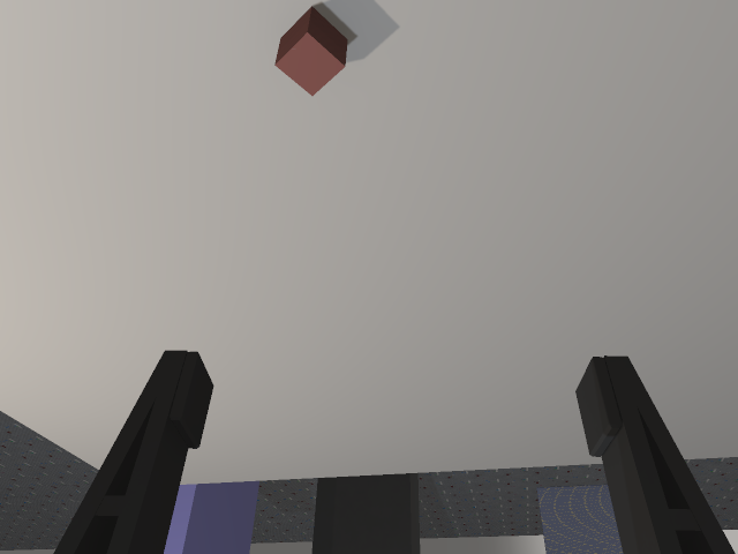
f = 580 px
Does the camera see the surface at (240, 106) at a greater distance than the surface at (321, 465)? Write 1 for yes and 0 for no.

0

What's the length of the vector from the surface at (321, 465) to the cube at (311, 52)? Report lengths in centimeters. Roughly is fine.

75 cm

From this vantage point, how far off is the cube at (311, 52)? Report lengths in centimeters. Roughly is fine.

33 cm

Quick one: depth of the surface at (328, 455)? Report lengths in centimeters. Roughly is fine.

90 cm

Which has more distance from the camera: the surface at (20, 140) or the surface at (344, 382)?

the surface at (344, 382)

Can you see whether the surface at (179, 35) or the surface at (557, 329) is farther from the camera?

the surface at (557, 329)

